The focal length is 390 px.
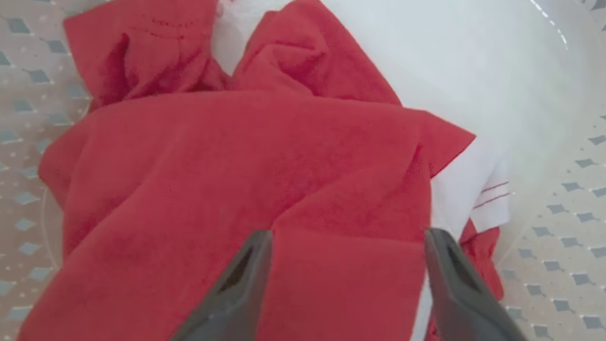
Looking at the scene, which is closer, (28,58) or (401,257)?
(401,257)

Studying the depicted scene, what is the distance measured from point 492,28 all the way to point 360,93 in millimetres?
88

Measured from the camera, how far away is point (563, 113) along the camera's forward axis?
0.171 metres

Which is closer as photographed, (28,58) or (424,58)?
(28,58)

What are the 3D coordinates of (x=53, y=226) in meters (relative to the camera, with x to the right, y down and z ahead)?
(-0.109, 0.025, 0.177)

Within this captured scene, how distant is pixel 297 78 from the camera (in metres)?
0.160

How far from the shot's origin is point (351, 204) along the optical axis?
0.133 m

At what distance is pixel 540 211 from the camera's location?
155 millimetres

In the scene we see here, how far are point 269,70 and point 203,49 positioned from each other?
0.097 feet

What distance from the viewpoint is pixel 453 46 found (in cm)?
19.5

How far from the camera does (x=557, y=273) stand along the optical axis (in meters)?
0.132

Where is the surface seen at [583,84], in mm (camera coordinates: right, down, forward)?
(128, -41, 168)

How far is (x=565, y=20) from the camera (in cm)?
17.7

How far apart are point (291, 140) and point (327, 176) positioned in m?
0.018

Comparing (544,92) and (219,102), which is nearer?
(219,102)

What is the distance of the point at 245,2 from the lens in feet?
0.628

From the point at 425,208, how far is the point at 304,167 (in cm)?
4.6
